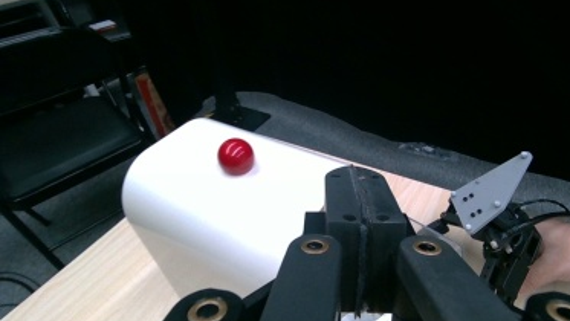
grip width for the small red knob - 2.3 cm.
